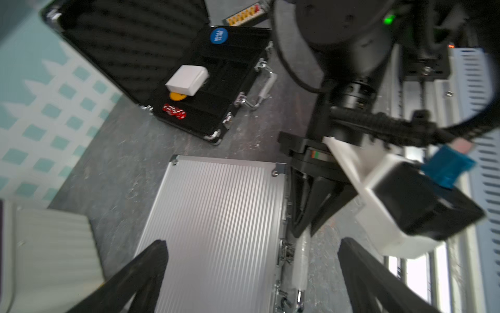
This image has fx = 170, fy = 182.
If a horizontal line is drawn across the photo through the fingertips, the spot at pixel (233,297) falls below it.
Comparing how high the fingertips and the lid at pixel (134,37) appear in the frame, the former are lower.
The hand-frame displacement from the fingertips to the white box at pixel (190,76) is 0.15 m left, 0.05 m up and 0.38 m forward.
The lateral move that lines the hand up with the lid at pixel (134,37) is 0.23 m left.
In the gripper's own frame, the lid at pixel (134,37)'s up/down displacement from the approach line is 0.12 m up.
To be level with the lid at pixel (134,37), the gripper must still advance 0.34 m.
